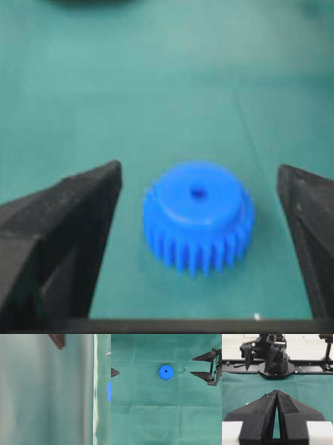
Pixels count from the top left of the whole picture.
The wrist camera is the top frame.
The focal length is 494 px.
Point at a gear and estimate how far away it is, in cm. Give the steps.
Pixel: (198, 216)
Edges: (142, 218), (254, 218)
Size in pixels = 254 − 142 = 112 px
Actual size ≈ 7.9 cm
Depth = focal length × actual size ÷ size in pixels = 494 × 7.9 ÷ 112 = 34.8 cm
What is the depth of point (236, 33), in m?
0.583
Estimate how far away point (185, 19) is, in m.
0.604
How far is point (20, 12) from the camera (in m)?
0.601
